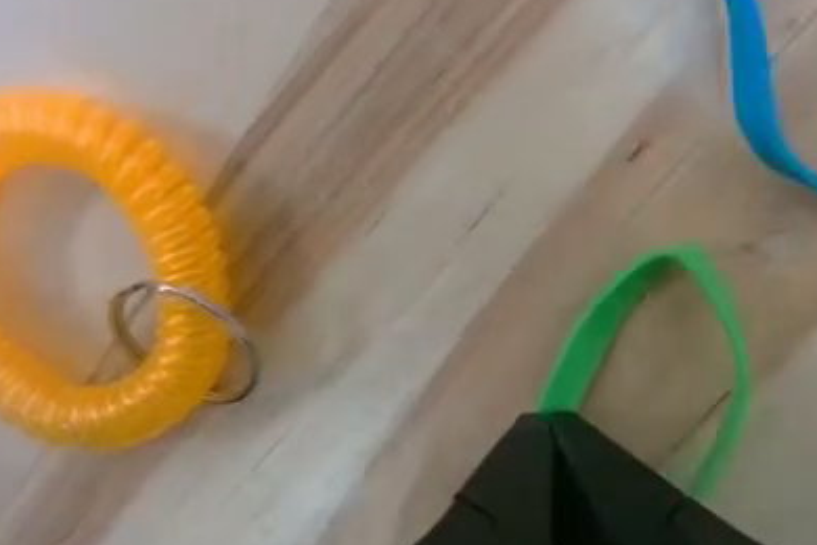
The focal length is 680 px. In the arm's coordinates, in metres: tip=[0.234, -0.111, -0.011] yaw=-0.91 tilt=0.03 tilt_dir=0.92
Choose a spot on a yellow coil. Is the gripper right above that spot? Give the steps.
Yellow coil: pixel (28, 126)
Where the gripper would land: (548, 426)
Gap right in the image ≈ -0.074 m
Gap up in the image ≈ 0.048 m
Image right, in the arm's axes = (cos(yaw), sin(yaw)) = (cos(-0.91), sin(-0.91)) = (0.614, -0.790)
Image up, in the arm's axes = (-sin(yaw), cos(yaw)) = (0.790, 0.614)
Move = gap right × image right + gap up × image up = -0.074 × (0.614, -0.790) + 0.048 × (0.790, 0.614) = (-0.008, 0.088) m
Target = tip + move = (0.234, -0.111) + (-0.008, 0.088) = (0.226, -0.023) m
Length of the move = √((-0.008)² + 0.088²) = 0.088 m
Lined up (within 0.02 m)? 0.088 ≥ 0.02, so no
